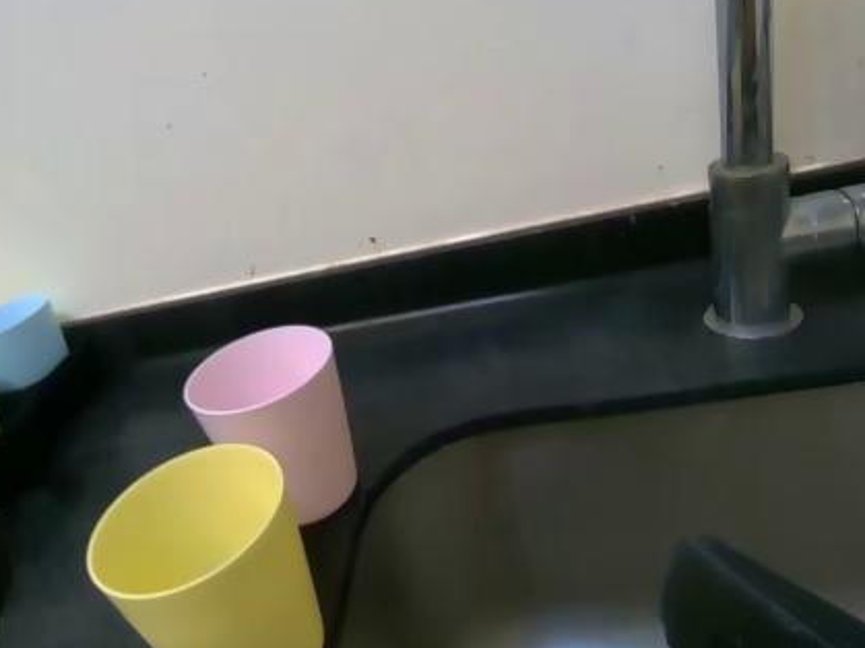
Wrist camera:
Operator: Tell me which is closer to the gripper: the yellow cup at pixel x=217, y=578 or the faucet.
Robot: yellow cup
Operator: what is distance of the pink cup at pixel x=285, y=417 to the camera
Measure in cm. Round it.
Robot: 31
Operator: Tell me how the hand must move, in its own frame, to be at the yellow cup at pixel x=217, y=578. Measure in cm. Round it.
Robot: 4 left, 10 down and 8 forward
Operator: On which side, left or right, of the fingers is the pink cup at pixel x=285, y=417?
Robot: left
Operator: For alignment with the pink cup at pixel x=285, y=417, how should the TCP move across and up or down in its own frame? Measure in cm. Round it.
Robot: 3 left and 11 down
